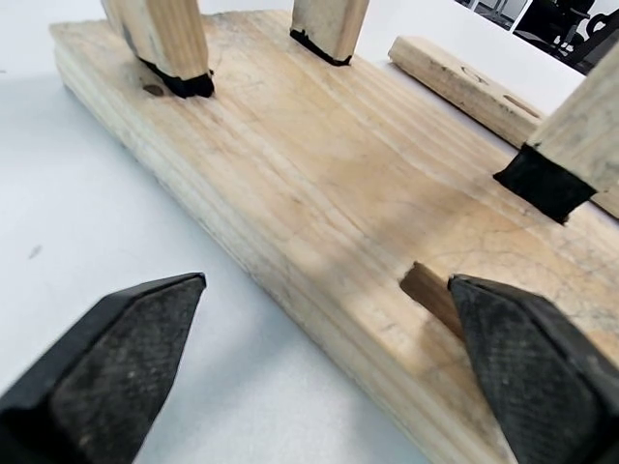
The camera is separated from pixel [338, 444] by 88 millimeters.
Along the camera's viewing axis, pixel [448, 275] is 99 millimeters out.
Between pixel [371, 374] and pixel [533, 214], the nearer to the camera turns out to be pixel [371, 374].
